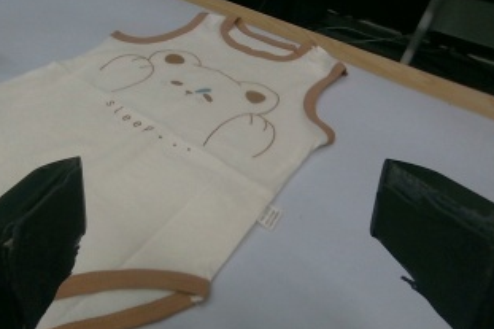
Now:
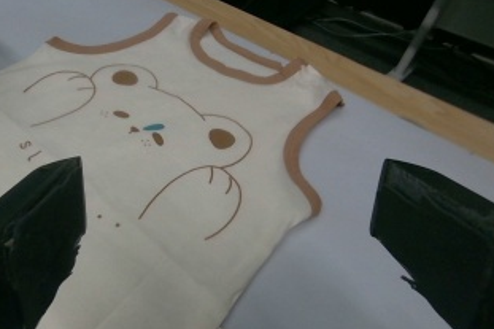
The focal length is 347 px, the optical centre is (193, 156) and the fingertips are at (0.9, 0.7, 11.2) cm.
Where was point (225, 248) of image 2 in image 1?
[267, 161]
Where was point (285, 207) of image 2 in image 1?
[308, 137]
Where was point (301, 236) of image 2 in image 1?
[322, 155]
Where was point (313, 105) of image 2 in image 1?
[324, 74]
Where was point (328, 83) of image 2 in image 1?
[333, 58]
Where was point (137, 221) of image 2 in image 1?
[202, 147]
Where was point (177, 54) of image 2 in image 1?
[212, 42]
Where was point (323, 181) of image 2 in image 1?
[334, 121]
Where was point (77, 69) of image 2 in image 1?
[137, 53]
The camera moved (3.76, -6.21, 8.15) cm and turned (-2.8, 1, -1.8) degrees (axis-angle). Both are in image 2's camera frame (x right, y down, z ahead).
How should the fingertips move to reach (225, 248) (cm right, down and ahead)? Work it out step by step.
In image 1: (267, 161)
Lens distortion: small
Corrected for the turn = (267, 161) rotated by (2.8, -1, 1.8) degrees = (261, 146)
Parallax in y = 146 - 248 = -102 px
Pixels from centre = 146 - 156 = -10 px
Depth = (focal length * move down - pixels from centre * move ahead) / parallax = (347 * (-6.21) - (-10) * 8.15) / (-102) = (-2154.87 - (-81.5)) / (-102) = -2073.37 / (-102) = 20.3 cm
Right of the camera = (x - centre x) * depth / focal length = (225 - 193) * 20.3 / 347 = 1.9 cm
Down from the camera = (y - centre y) * depth / focal length = (248 - 156) * 20.3 / 347 = 5.4 cm
Offset = (right, down, depth) - fingertips = (1.9, 5.4, 20.3) - (0.9, 0.7, 11.2) = (1.0, 4.7, 9.1) cm
Would closing now pinch that exact spot? no
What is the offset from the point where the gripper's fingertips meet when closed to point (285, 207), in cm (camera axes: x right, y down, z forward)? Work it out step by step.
In image 1: (308, 137)
Lens distortion: small
Corrected for the turn = (308, 137) rotated by (2.8, -1, 1.8) degrees = (303, 124)
Parallax in y = 124 - 207 = -83 px
Pixels from centre = 124 - 156 = -32 px
Depth = (focal length * move down - pixels from centre * move ahead) / parallax = (347 * (-6.21) - (-32) * 8.15) / (-83) = (-2154.87 - (-260.8)) / (-83) = -1894.07 / (-83) = 22.8 cm
Right of the camera = (x - centre x) * depth / focal length = (285 - 193) * 22.8 / 347 = 6.0 cm
Down from the camera = (y - centre y) * depth / focal length = (207 - 156) * 22.8 / 347 = 3.4 cm
Offset = (right, down, depth) - fingertips = (6.0, 3.4, 22.8) - (0.9, 0.7, 11.2) = (5.1, 2.7, 11.6) cm
Would closing now pinch that exact spot? no
